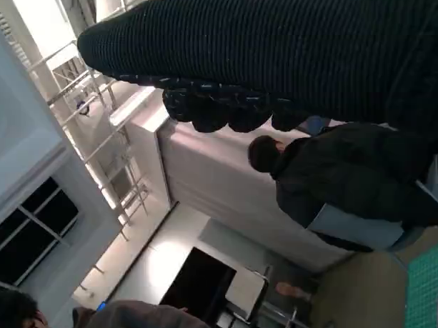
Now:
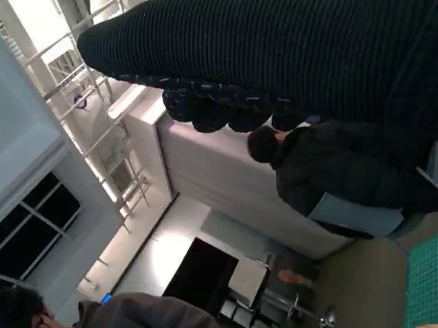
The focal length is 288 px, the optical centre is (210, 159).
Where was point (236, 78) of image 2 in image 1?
on the gripper
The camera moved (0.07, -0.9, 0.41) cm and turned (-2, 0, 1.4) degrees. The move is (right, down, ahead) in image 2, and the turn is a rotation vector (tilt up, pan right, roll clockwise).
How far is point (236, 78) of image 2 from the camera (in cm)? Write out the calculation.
In image 1: it moves with the camera, so can't triangulate
Depth ≈ 6.7 cm
